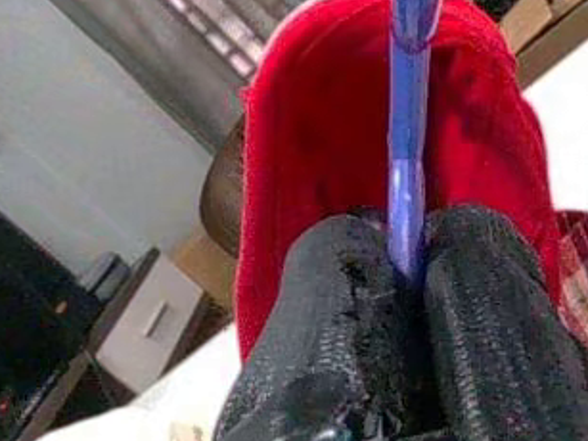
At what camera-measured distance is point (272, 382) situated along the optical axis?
65 mm

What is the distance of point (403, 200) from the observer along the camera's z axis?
90mm

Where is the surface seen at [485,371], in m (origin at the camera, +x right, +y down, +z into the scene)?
(0.016, 0.013, 0.065)

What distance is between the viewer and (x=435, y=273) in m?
0.08

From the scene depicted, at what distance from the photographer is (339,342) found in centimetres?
6.8

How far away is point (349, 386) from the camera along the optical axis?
0.06 meters

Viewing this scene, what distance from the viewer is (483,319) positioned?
7.0 centimetres

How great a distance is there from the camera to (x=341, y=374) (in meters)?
0.06

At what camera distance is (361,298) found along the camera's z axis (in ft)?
0.24

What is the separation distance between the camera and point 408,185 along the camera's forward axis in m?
0.09
